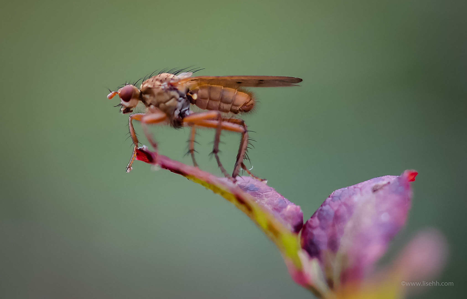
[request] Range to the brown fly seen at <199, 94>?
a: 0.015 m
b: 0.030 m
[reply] b
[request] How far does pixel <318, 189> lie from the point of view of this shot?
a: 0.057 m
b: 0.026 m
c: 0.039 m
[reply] c
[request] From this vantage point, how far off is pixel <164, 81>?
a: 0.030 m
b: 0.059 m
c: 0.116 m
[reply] a
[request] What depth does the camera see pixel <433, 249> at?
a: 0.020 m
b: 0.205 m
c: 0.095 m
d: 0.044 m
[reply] a
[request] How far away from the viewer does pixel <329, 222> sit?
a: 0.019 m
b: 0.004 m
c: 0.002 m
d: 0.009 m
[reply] a
